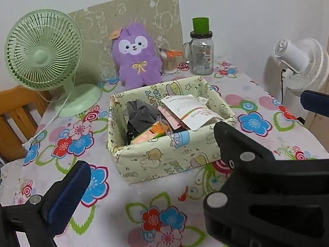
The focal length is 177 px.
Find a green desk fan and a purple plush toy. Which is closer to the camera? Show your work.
Green desk fan: at (43, 51), depth: about 32.5 cm
Purple plush toy: at (136, 60), depth: about 51.2 cm
Depths: 32.5 < 51.2
Closer to the camera: green desk fan
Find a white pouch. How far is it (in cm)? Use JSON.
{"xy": [190, 109], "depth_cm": 27.3}
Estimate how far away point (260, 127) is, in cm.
35.5
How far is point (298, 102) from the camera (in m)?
1.056
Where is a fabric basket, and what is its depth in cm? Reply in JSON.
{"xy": [170, 161], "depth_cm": 26.1}
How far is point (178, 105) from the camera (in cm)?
29.0
